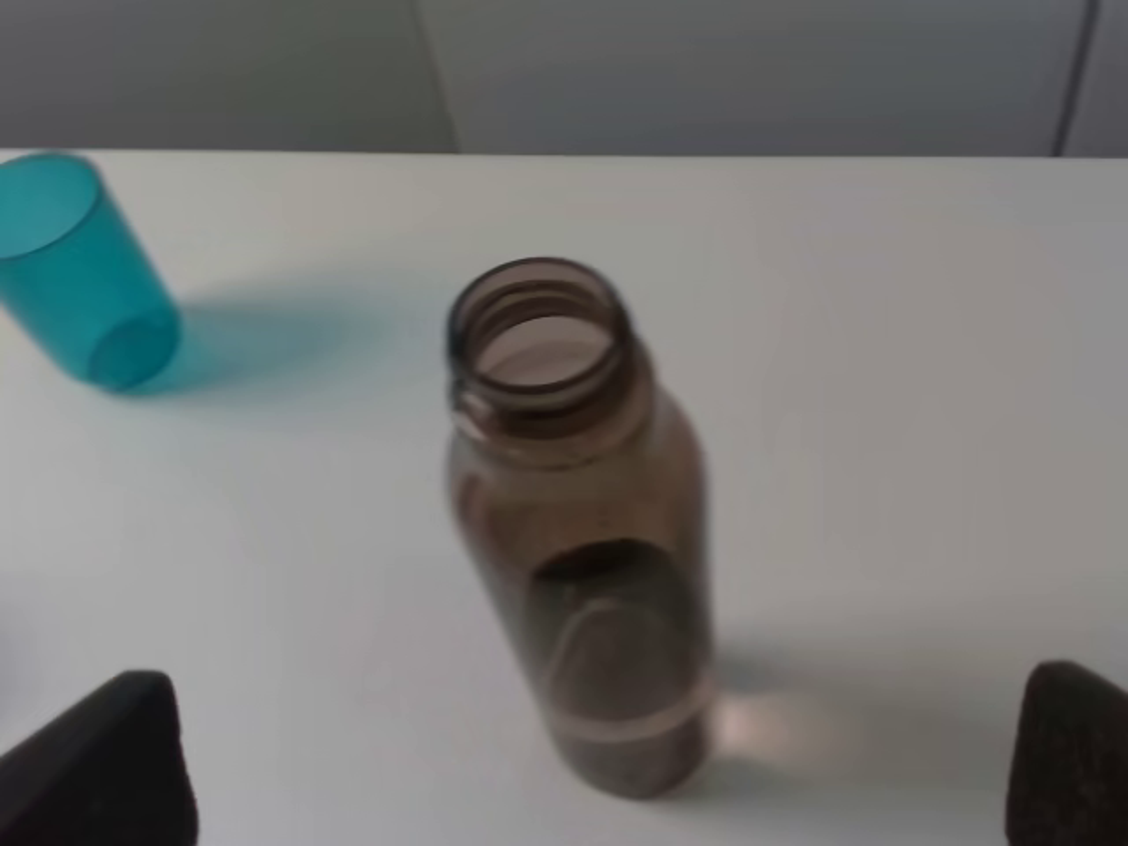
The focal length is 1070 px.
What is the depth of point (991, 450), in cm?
46.2
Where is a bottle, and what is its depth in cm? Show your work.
Location: (582, 529)
Endpoints: (480, 574), (704, 476)
Size in pixels = √((704 - 480)² + (574 - 476)²) = 244 px
True size ≈ 6.3 cm
Depth = focal length · true size / size in pixels = 1070 · 6.3 / 244 = 27.6 cm
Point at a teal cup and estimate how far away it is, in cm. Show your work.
Location: (80, 265)
Endpoints: (12, 315), (136, 243)
Size in pixels = √((136 - 12)² + (315 - 243)²) = 143 px
True size ≈ 6.3 cm
Depth = focal length · true size / size in pixels = 1070 · 6.3 / 143 = 47.1 cm
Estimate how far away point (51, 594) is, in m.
0.47
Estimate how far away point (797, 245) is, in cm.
54.1
